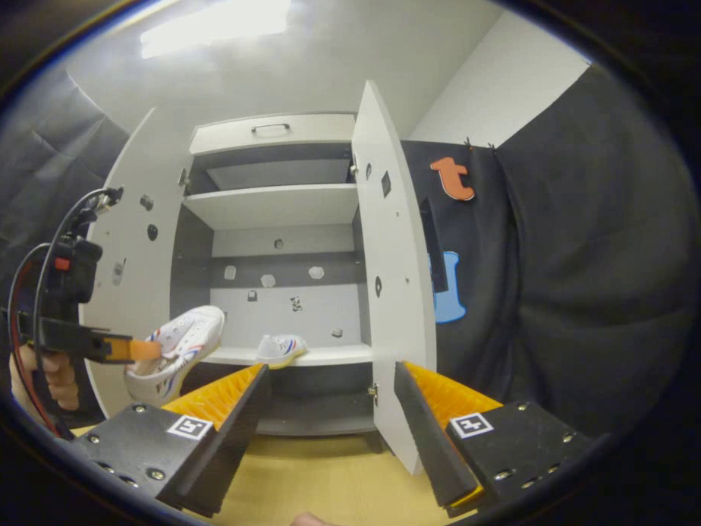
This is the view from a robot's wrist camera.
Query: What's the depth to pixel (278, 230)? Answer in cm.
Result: 80.9
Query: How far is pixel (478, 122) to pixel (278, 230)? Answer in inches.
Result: 60.4
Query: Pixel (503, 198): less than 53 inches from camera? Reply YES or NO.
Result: YES.
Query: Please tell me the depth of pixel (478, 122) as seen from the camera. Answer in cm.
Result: 121.2
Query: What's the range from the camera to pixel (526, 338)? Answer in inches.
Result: 33.4
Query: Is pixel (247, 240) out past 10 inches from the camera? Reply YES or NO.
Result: YES.
